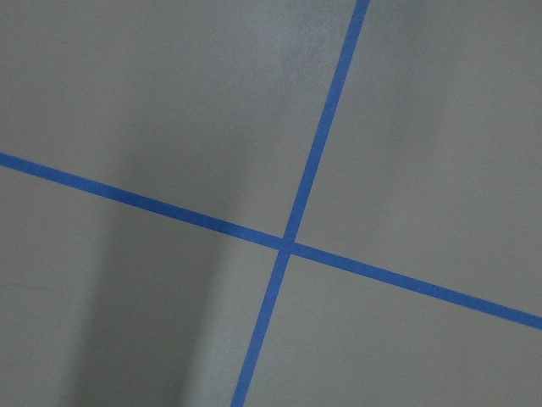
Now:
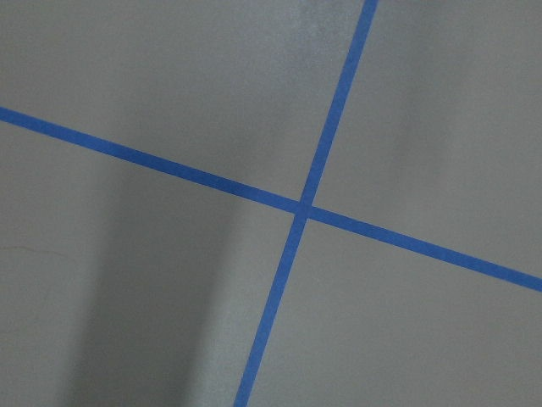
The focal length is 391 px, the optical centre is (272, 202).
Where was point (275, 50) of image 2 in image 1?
[258, 97]
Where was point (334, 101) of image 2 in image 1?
[314, 144]
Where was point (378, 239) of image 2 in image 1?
[357, 273]
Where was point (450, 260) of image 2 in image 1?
[426, 292]
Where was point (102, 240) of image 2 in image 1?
[96, 277]
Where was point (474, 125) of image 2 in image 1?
[446, 164]
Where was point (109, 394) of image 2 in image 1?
out of view
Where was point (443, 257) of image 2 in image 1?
[419, 289]
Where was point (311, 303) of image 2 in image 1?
[295, 335]
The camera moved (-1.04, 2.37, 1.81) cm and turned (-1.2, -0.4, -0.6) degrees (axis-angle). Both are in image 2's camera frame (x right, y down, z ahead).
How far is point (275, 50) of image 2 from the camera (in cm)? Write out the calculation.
Match in image 1: (258, 97)
Lens distortion: small
Corrected for the turn = (258, 97) rotated by (1.2, 0.4, 0.6) degrees = (262, 88)
Shift in y = 88 - 50 = 38 px
Pixels from centre = 88 - 202 = -114 px
Depth = (focal length * move down - pixels from centre * move ahead) / shift = (391 * 2.37 - (-114) * 1.81) / 38 = (926.67 - (-206.34)) / 38 = 1133.01 / 38 = 29.8 cm
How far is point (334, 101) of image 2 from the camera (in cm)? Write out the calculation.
Match in image 1: (314, 144)
Lens distortion: small
Corrected for the turn = (314, 144) rotated by (1.2, 0.4, 0.6) degrees = (318, 136)
Shift in y = 136 - 101 = 35 px
Pixels from centre = 136 - 202 = -66 px
Depth = (focal length * move down - pixels from centre * move ahead) / shift = (391 * 2.37 - (-66) * 1.81) / 35 = (926.67 - (-119.46)) / 35 = 1046.13 / 35 = 29.9 cm
